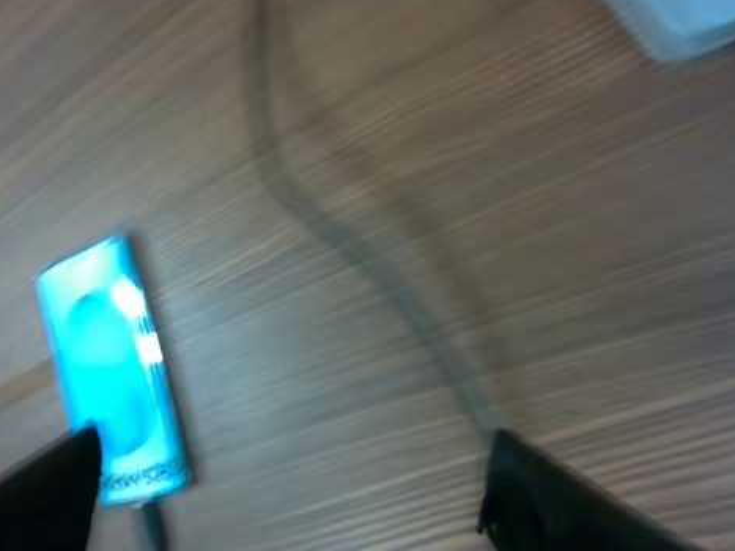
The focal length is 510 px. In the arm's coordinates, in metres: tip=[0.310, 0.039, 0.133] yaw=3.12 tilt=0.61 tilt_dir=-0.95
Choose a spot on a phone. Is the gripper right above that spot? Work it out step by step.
Phone: pixel (95, 306)
Where the gripper would land: (420, 358)
Error right in the image ≈ -0.186 m
Error up in the image ≈ 0.020 m
Image right, in the arm's axes = (cos(yaw), sin(yaw)) = (cos(3.12), sin(3.12)) = (-1.000, 0.022)
Image up, in the arm's axes = (-sin(yaw), cos(yaw)) = (-0.022, -1.000)
Move = error right × image right + error up × image up = -0.186 × (-1.000, 0.022) + 0.020 × (-0.022, -1.000) = (0.186, -0.024) m
Goal = tip + move = (0.310, 0.039) + (0.186, -0.024) = (0.496, 0.015) m
Length of the move = √(0.186² + (-0.024)²) = 0.188 m
Lined up (within 0.02 m)? 0.188 ≥ 0.02, so no
